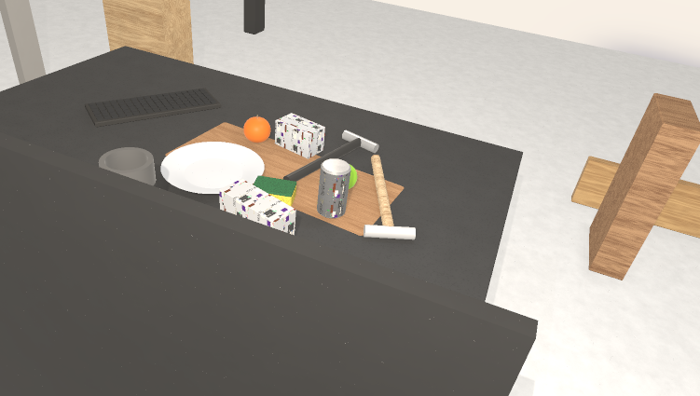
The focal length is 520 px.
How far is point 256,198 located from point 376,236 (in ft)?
0.880

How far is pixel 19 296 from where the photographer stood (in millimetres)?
659

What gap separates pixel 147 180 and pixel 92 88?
2.649 ft

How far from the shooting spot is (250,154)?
1.322 meters

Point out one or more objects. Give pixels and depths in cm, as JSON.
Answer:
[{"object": "hammer", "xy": [336, 153], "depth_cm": 137.0}, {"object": "plate", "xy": [211, 166], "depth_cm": 128.2}, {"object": "can", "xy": [333, 188], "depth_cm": 111.6}, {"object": "box", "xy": [299, 135], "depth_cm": 135.4}]

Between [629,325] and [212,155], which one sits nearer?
[212,155]

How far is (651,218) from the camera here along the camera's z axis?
1948 millimetres

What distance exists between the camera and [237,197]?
1.035 meters

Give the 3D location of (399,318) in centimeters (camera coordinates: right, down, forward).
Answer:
(4.0, 9.9, 42.4)

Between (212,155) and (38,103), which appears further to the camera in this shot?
(38,103)

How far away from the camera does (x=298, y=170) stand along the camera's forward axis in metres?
1.274

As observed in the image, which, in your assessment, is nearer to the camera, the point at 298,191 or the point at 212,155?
the point at 298,191

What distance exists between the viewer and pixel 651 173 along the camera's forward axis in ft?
6.136

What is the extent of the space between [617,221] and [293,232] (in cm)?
147.9

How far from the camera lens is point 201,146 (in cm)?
132.7

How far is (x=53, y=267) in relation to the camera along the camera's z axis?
591 mm

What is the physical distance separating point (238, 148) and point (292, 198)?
0.262m

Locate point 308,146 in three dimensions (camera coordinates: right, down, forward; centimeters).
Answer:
(-11.0, -13.4, 135.4)
